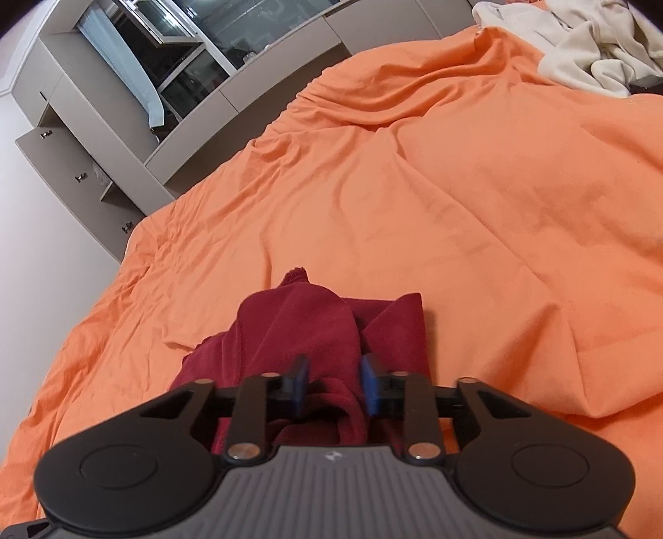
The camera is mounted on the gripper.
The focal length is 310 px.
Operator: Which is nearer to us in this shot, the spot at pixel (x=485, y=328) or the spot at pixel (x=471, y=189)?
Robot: the spot at pixel (x=485, y=328)
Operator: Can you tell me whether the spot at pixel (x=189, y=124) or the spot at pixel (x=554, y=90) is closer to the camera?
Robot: the spot at pixel (x=554, y=90)
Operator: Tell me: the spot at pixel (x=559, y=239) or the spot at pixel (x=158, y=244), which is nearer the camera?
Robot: the spot at pixel (x=559, y=239)
